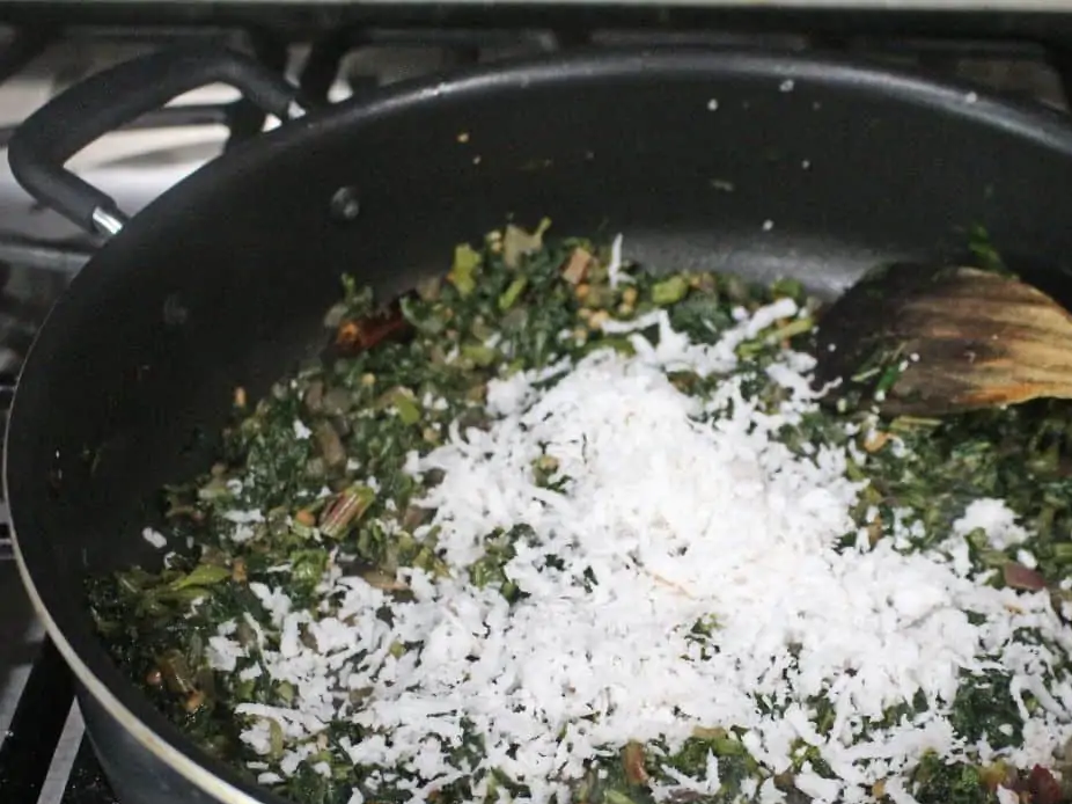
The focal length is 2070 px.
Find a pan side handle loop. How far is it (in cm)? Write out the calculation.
Location: (120, 109)
Opposite edges: (15, 175), (251, 58)
Size in pixels = √((251 − 15)² + (175 − 58)²) = 263 px
Physical size ≈ 6.2 cm
Depth = focal length × physical size ÷ size in pixels = 2070 × 6.2 ÷ 263 = 48.8 cm
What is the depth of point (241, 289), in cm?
51.5
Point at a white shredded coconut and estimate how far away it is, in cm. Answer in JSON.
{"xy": [660, 612], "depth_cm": 48.3}
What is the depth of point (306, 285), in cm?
53.5
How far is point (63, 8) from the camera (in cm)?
55.1
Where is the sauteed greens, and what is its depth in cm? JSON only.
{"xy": [565, 552], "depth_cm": 49.8}
